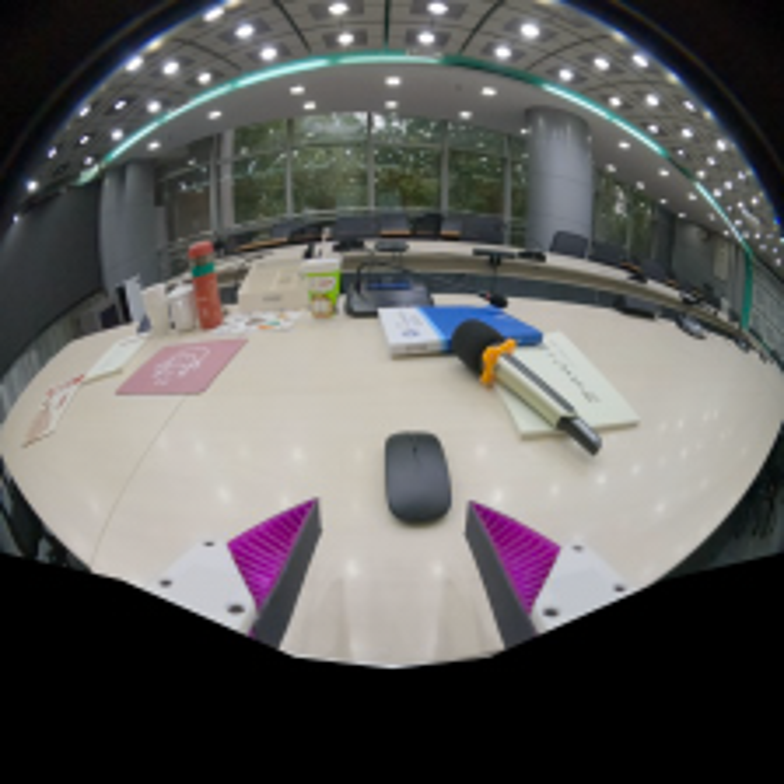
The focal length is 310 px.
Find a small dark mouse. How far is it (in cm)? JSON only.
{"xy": [418, 474], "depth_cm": 26.3}
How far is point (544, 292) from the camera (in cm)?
253.1
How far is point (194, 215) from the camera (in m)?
3.807
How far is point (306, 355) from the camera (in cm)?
52.1
